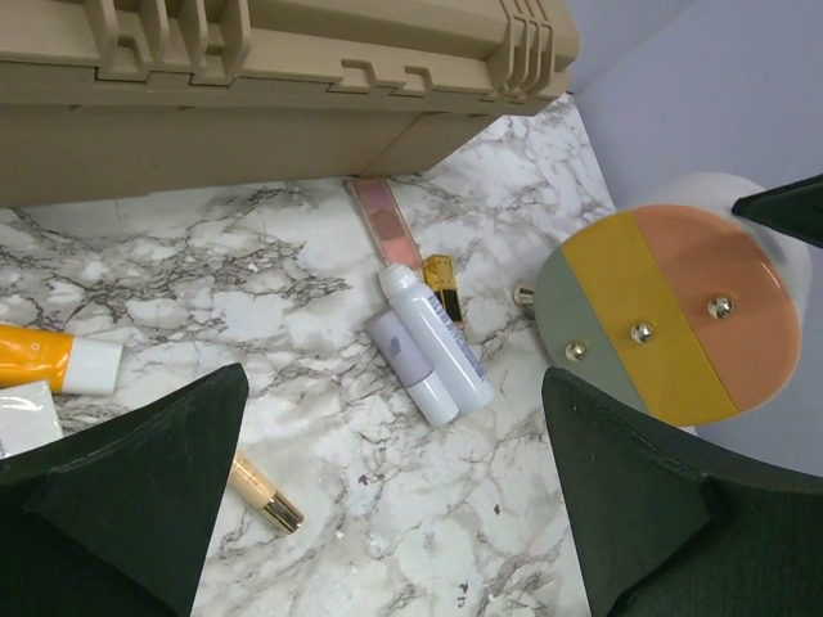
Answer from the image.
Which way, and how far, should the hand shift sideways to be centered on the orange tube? Left: 8.5 inches.
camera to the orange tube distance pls 11.5 inches.
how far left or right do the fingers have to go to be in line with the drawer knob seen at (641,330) Right: 8.8 inches.
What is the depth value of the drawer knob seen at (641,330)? 19.0 inches.
